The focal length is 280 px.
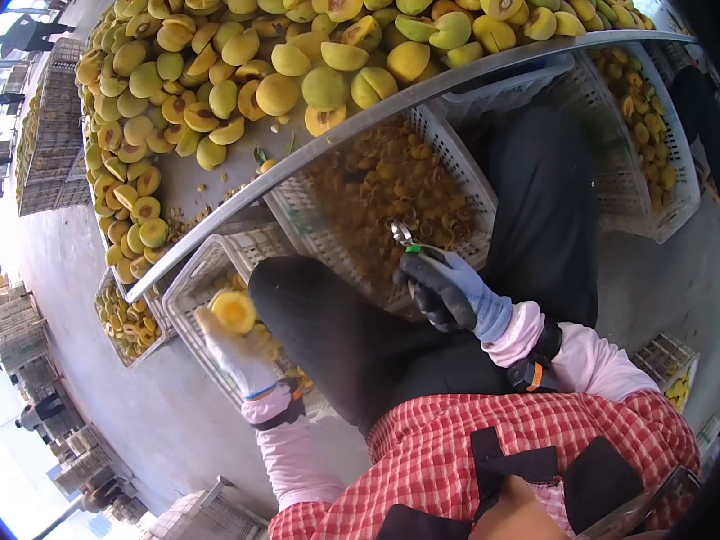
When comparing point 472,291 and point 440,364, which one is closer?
point 472,291

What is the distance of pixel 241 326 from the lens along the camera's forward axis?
0.33 m

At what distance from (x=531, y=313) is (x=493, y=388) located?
3.83 inches

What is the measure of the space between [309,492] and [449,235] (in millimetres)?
612

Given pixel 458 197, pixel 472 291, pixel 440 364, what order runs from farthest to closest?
1. pixel 458 197
2. pixel 440 364
3. pixel 472 291

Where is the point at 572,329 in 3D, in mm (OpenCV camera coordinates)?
(262, 72, 259)

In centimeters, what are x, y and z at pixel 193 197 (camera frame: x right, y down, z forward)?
(-28.5, -12.6, 40.5)

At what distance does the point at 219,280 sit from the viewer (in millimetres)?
833

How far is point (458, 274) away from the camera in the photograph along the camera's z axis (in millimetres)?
284

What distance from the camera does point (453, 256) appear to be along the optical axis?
0.31 metres

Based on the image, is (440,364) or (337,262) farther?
(337,262)

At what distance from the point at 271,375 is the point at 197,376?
3.358ft

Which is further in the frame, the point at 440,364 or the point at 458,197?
the point at 458,197

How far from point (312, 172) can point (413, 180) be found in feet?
0.92

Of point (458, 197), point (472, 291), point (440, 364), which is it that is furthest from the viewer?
point (458, 197)

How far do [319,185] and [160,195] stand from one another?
415mm

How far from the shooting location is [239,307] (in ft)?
1.11

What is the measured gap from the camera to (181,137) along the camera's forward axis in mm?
330

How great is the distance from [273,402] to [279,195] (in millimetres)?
401

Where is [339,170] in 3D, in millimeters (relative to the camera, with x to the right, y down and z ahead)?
(-52, -258, 690)

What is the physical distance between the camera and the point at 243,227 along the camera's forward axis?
66.0 centimetres

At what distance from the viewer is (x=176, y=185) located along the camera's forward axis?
41.0 centimetres

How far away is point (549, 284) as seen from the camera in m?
0.27
